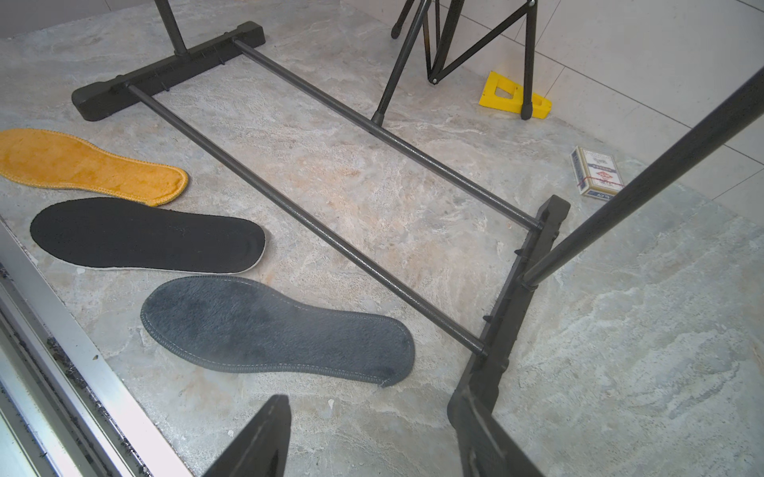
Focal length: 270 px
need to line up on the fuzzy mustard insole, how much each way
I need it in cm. left: 31.5, then up: 2.2
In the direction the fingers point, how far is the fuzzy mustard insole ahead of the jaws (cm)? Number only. 25.9
